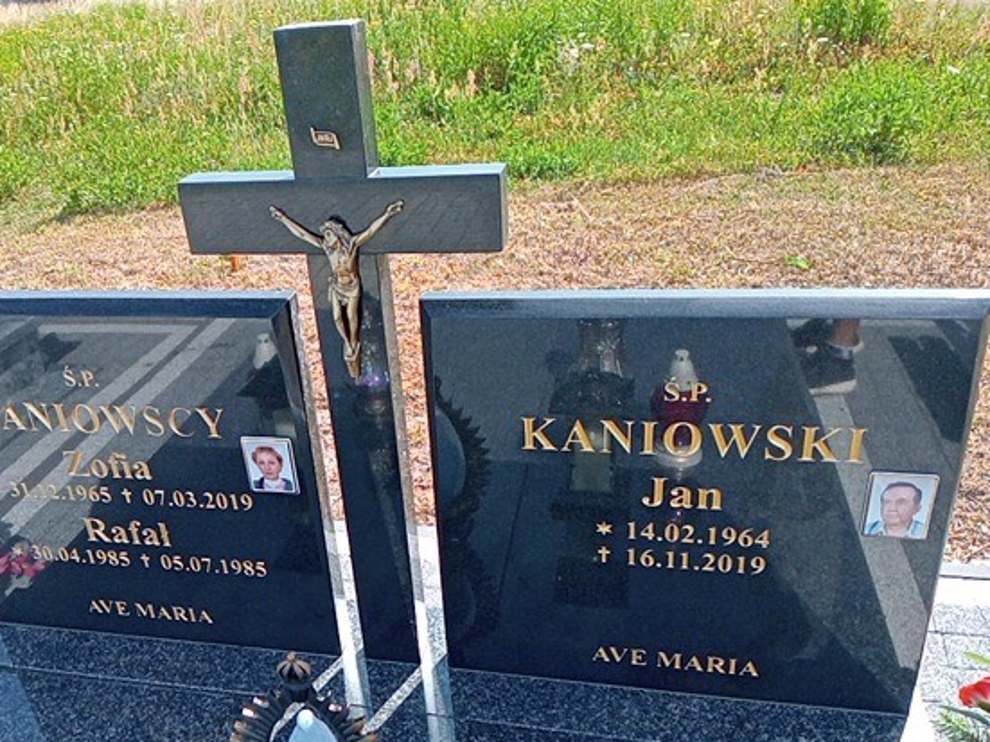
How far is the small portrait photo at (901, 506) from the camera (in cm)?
123.6
